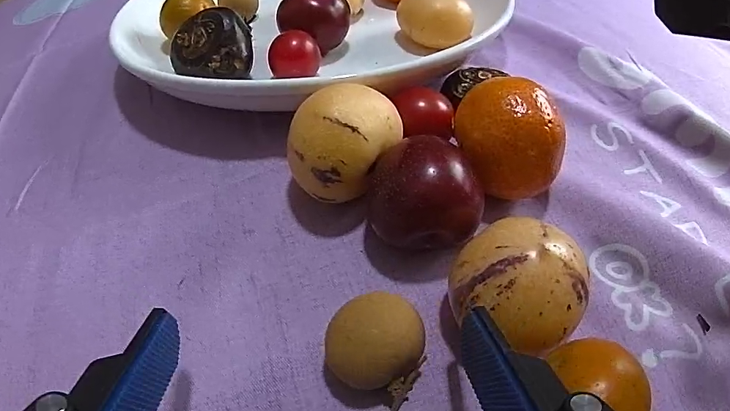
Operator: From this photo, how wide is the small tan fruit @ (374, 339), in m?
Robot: The width of the small tan fruit @ (374, 339) is 0.03 meters.
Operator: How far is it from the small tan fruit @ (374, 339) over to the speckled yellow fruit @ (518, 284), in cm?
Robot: Going straight from the small tan fruit @ (374, 339) to the speckled yellow fruit @ (518, 284) covers 4 centimeters.
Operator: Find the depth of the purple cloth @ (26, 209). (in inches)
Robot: The purple cloth @ (26, 209) appears at a camera distance of 8 inches.
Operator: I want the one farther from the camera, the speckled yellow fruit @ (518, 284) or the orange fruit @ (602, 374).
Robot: Of the speckled yellow fruit @ (518, 284) and the orange fruit @ (602, 374), the one farther from the camera is the speckled yellow fruit.
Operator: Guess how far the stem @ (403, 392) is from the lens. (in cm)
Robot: From where the picture was taken, the stem @ (403, 392) is about 13 centimeters away.
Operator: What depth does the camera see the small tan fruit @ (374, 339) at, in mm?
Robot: The range from the camera to the small tan fruit @ (374, 339) is 120 millimeters.
